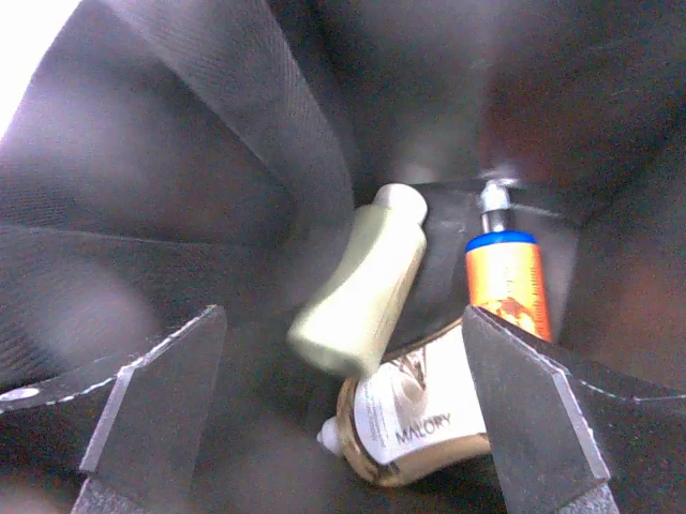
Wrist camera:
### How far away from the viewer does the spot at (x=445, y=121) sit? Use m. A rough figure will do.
0.26

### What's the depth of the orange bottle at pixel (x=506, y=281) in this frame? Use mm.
325

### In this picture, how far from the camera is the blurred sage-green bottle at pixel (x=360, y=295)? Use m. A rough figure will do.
0.32

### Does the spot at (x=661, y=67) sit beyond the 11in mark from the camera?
no

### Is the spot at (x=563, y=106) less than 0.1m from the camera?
no

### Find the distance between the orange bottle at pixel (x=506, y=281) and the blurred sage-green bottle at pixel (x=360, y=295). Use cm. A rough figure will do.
11

